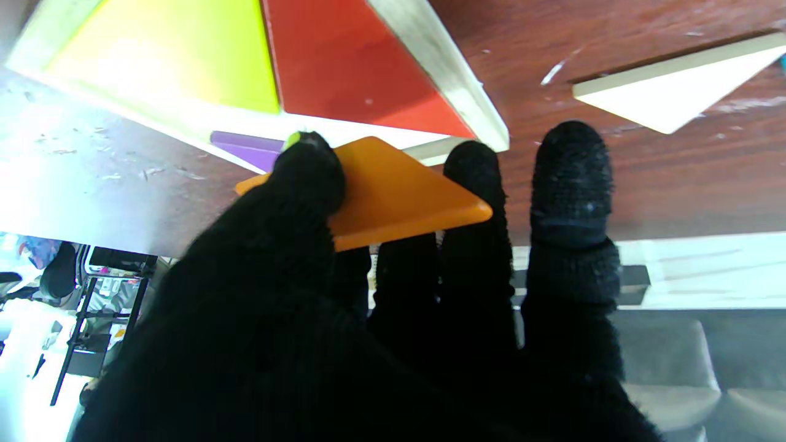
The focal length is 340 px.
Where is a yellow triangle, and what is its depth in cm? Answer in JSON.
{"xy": [173, 50], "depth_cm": 11.5}
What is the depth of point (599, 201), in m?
0.092
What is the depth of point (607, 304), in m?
0.100
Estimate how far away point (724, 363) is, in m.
0.346
